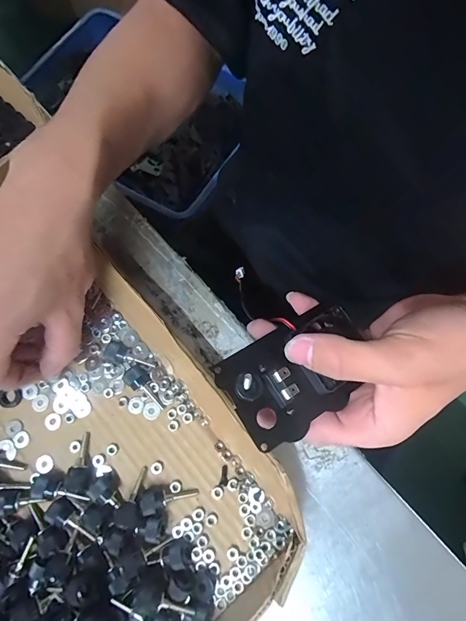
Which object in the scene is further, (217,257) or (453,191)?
(217,257)

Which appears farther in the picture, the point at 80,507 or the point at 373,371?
the point at 80,507

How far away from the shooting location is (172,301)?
0.288m

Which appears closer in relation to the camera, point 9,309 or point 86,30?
point 9,309

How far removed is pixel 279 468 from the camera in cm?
22.3

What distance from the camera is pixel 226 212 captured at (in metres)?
0.496

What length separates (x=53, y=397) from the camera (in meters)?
0.265

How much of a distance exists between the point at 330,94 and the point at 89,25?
1.127 m

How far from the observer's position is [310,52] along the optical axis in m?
0.215

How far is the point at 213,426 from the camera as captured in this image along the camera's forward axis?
255mm

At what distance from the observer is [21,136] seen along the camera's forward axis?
1.088ft

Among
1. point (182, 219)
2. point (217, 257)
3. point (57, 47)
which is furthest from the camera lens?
point (57, 47)

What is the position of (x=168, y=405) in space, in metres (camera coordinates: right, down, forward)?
(-0.045, 0.066, 0.261)

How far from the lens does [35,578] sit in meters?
0.223

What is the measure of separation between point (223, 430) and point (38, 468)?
12.9cm

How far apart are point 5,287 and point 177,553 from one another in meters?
0.183

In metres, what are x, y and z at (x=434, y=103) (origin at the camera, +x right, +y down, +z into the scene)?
(0.126, -0.129, 0.233)

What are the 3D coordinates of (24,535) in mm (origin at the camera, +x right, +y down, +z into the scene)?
(-128, 139, 230)

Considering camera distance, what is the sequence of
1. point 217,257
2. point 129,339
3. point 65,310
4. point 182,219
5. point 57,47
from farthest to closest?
point 57,47 > point 182,219 > point 217,257 > point 129,339 > point 65,310

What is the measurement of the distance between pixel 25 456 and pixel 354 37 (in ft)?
1.102

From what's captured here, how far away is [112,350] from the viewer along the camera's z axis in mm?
260

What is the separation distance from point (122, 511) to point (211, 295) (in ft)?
0.515

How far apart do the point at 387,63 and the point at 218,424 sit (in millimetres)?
249
